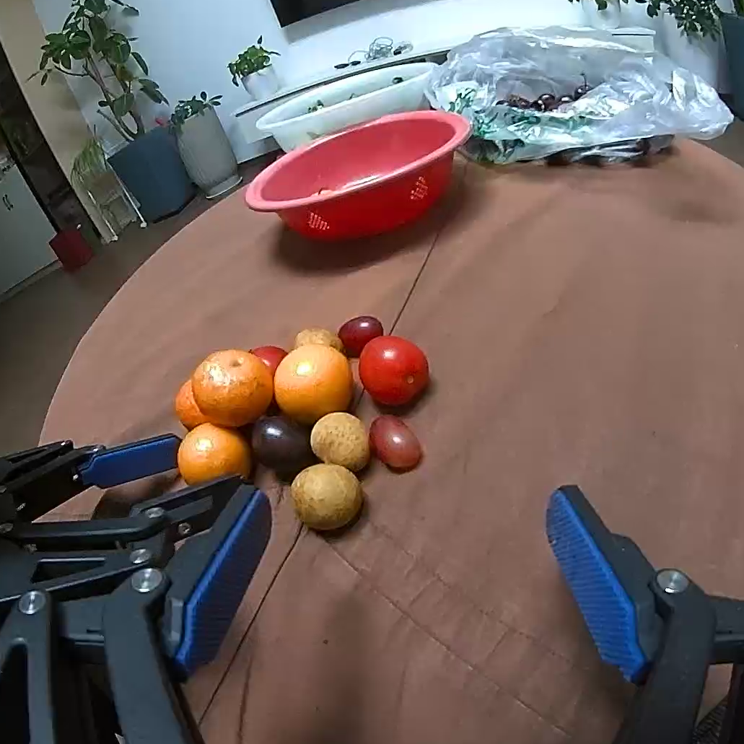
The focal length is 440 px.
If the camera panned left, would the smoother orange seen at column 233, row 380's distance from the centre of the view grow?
No
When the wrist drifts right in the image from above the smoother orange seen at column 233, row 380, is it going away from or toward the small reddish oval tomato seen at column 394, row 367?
Toward
